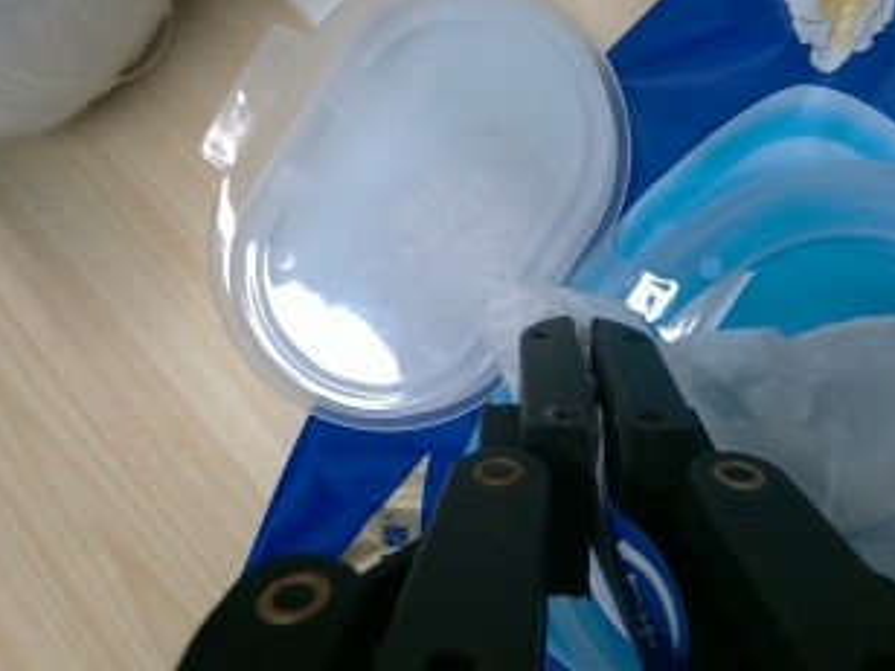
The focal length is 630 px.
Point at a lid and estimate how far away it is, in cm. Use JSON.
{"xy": [428, 172], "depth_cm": 11.9}
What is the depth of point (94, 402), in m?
0.17
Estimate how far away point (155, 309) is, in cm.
17.1
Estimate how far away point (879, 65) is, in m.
0.11
